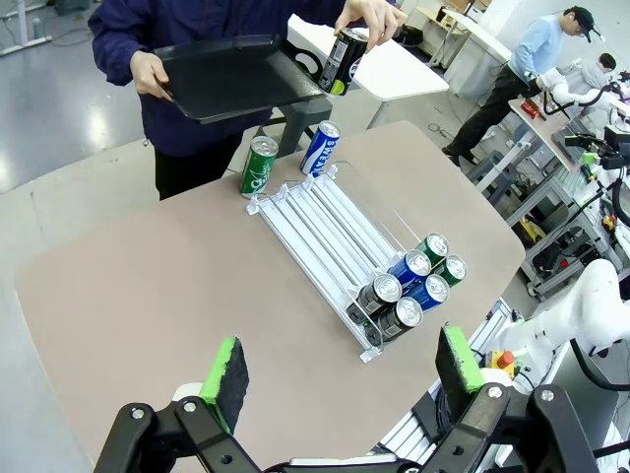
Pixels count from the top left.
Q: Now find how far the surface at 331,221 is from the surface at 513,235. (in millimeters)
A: Around 635 mm, point to point.
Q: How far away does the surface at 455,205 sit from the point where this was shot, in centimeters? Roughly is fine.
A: Estimated at 97 cm.
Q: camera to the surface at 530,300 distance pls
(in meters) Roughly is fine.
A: I'd estimate 2.20 m.
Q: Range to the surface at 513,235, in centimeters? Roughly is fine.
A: 100 cm from the camera.
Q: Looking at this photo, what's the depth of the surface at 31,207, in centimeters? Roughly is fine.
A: The camera is 138 cm from the surface at 31,207.
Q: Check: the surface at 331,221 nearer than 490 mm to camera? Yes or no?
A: no
